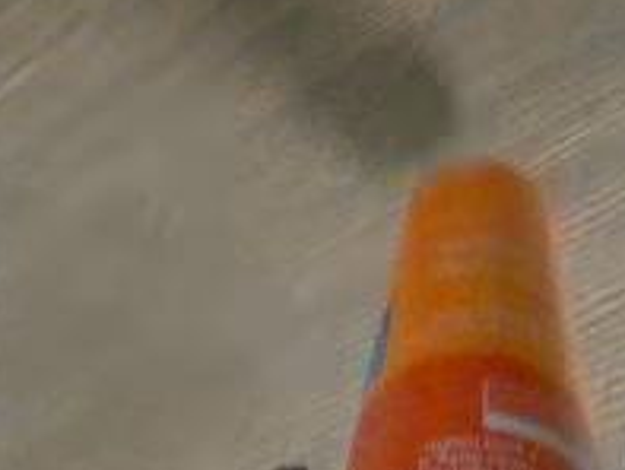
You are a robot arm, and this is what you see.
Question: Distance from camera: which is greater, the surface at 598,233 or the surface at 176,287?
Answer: the surface at 176,287

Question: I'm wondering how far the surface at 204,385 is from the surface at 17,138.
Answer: approx. 0.07 m

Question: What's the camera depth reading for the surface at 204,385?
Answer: approx. 0.25 m

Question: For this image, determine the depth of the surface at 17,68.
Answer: approx. 0.23 m

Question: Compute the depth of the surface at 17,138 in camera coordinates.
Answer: approx. 0.24 m

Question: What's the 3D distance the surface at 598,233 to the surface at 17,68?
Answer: approx. 0.13 m

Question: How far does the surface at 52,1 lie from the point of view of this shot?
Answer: approx. 0.22 m

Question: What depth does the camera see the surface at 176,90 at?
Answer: approx. 0.22 m

